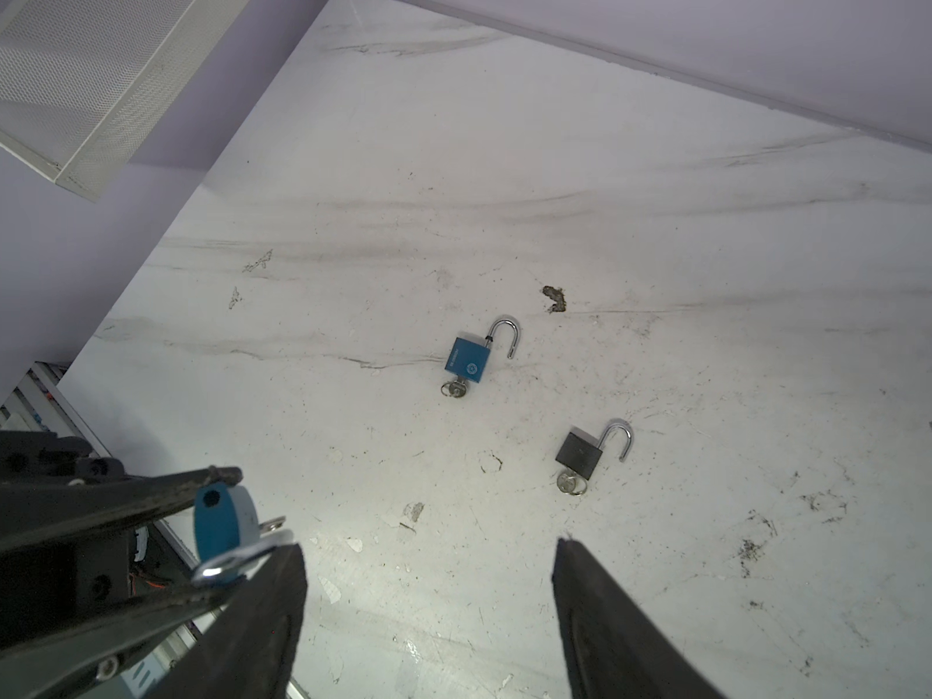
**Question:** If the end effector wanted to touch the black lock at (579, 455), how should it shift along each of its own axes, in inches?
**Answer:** Right 5.7 inches, down 6.3 inches, forward 8.2 inches.

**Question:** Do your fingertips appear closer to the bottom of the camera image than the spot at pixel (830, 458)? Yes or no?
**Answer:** Yes.

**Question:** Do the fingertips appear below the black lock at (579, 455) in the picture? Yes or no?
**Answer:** Yes.

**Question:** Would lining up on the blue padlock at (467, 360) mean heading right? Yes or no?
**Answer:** Yes.

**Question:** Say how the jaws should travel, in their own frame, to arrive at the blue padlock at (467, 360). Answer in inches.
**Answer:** Right 1.9 inches, down 4.4 inches, forward 11.2 inches.

